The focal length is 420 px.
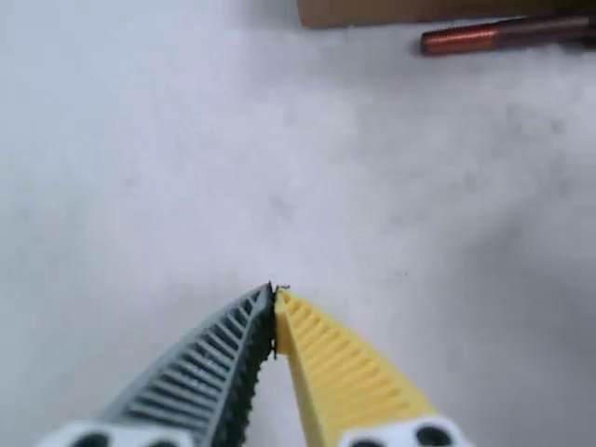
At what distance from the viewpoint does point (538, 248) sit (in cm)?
19.1

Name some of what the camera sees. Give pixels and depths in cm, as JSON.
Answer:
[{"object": "copper shaft", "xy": [475, 38], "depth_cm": 21.0}]

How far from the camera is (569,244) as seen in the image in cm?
18.9

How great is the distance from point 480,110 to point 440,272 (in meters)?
0.088

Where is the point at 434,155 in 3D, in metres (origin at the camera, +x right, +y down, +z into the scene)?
(0.069, -0.035, 0.213)

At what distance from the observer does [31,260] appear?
0.236 metres

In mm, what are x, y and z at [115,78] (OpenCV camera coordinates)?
(-116, -92, 269)

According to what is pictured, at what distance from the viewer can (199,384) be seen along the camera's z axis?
91 mm

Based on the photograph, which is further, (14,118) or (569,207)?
(14,118)

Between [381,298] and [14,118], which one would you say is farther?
[14,118]

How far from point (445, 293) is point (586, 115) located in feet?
0.372

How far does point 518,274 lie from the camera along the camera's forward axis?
18.9 cm

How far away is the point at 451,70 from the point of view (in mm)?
225

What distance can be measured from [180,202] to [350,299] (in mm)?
105

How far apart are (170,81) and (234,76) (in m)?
0.041

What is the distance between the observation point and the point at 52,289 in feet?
0.747

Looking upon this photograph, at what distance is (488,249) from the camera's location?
0.637 ft
